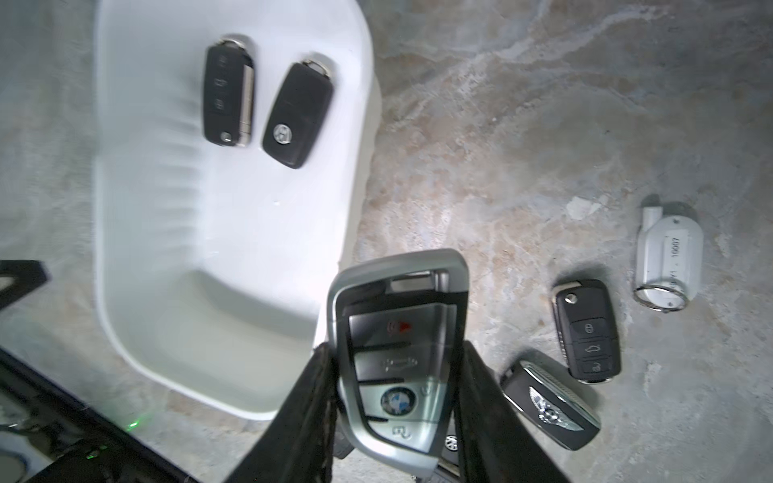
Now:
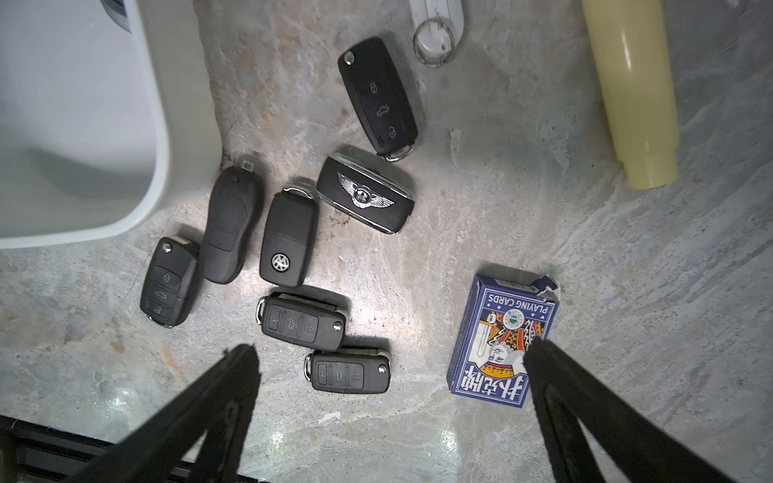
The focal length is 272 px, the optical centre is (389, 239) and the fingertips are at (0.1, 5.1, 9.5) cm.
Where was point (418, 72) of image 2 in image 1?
[628, 306]
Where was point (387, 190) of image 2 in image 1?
[579, 416]
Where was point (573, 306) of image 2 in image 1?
out of view
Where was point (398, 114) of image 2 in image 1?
[608, 355]
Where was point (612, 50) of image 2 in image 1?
out of view
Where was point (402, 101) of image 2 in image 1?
[614, 344]
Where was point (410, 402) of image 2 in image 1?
out of view
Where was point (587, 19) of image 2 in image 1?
out of view
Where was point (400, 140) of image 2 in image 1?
[603, 375]
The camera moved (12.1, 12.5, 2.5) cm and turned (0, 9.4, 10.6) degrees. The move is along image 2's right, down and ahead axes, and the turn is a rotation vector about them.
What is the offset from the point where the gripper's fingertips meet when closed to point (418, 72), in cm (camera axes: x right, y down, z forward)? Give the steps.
In image 1: (628, 306)
Lens distortion: small, but non-square pixels can throw off triangulation
Depth by eye ≈ 19.4 cm
Right of the camera ≈ 2.1 cm
Down from the camera ≈ -11.1 cm
From the fingertips = (right, down, depth) - fingertips = (2.1, -11.1, 19.4) - (0.1, 5.1, 9.5) = (2.0, -16.2, 9.9) cm
Is that point where the fingertips would close? no
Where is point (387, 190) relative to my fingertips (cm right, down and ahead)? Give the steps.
In image 1: (579, 416)
Lens distortion: small, but non-square pixels can throw off triangulation
Depth by eye ≈ 18.8 cm
Right of the camera ≈ -0.1 cm
Down from the camera ≈ -3.2 cm
From the fingertips = (right, down, depth) - fingertips = (-0.1, -3.2, 18.8) - (0.1, 5.1, 9.5) = (-0.2, -8.3, 9.3) cm
Is that point where the fingertips would close? no
